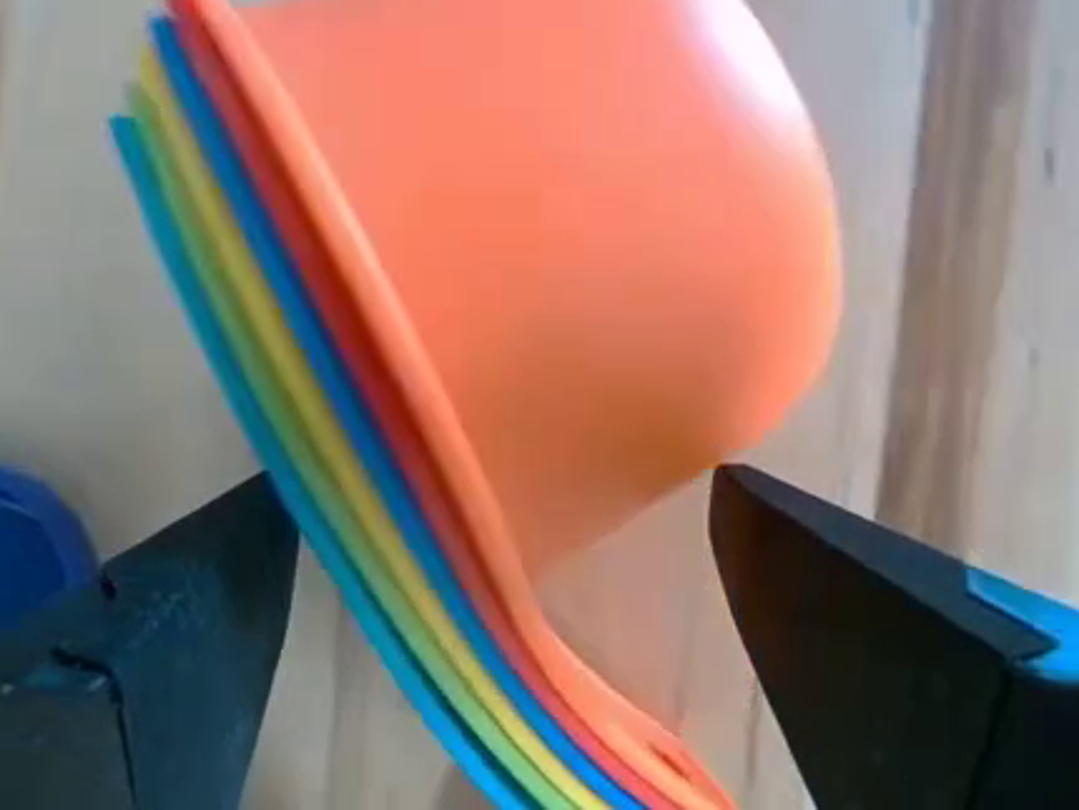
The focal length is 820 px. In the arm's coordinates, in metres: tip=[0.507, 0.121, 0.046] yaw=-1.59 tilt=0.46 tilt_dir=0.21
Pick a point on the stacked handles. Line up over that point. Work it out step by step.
Stacked handles: pixel (560, 710)
Going straight down, the gripper lands at: (514, 499)
Error right in the image ~ 0.005 m
Error up in the image ~ -0.021 m
Image right, in the arm's axes = (cos(yaw), sin(yaw)) = (cos(-1.59), sin(-1.59)) = (-0.019, -1.000)
Image up, in the arm's axes = (-sin(yaw), cos(yaw)) = (1.000, -0.019)
Move = error right * image right + error up * image up = 0.005 * (-0.019, -1.000) + (-0.021) * (1.000, -0.019) = (-0.021, -0.005) m
Goal = tip + move = (0.507, 0.121) + (-0.021, -0.005) = (0.486, 0.116) m
Distance to move = sqrt((-0.021)**2 + (-0.005)**2) = 0.022 m
Lined up before the move (within 0.02 m)? 0.022 >= 0.02, so no
